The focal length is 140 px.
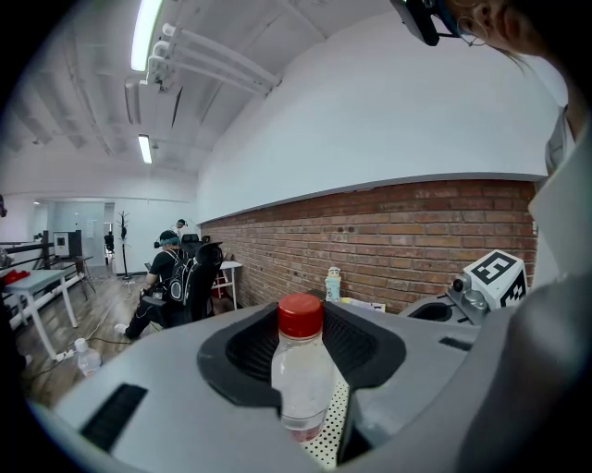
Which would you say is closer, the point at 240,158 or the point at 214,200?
the point at 240,158

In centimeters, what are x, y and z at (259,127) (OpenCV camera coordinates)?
(-42.1, -120.5, 131.5)

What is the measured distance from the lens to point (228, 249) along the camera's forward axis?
7.175ft

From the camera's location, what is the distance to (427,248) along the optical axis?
21.32 inches

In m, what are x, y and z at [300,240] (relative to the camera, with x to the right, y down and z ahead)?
(0.024, 0.051, 1.105)

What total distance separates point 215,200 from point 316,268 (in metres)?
2.273

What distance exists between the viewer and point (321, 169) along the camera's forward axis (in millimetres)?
809

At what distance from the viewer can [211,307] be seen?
1146 millimetres

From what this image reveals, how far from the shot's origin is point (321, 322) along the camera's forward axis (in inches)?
3.63

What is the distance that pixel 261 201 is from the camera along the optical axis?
1242 millimetres

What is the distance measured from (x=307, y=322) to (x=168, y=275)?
5.080 feet

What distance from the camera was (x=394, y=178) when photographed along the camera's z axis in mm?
548

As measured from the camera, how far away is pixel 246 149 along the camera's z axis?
149.2cm

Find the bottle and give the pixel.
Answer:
(300,369)

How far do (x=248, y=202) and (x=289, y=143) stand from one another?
2.381ft

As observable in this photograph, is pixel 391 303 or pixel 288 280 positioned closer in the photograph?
pixel 391 303

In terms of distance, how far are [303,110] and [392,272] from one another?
4.239 ft

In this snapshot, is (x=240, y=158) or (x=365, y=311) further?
(x=240, y=158)
